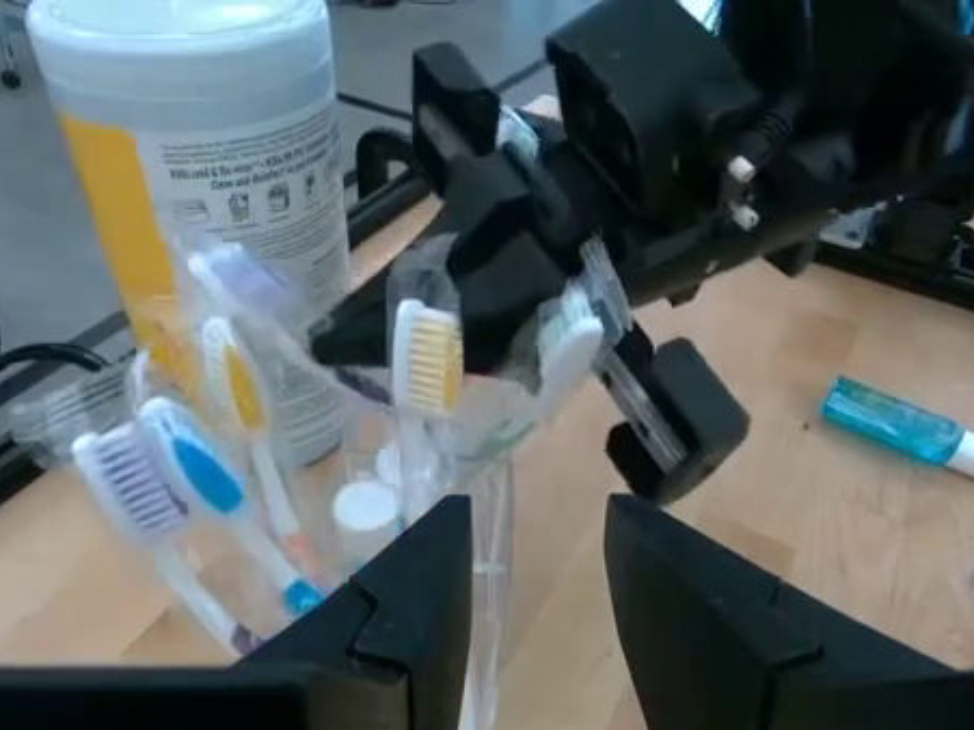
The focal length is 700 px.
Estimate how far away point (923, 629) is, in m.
0.314
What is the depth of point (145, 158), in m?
0.242
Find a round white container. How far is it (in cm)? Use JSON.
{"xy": [188, 78], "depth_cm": 22.8}
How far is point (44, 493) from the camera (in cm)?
35.1
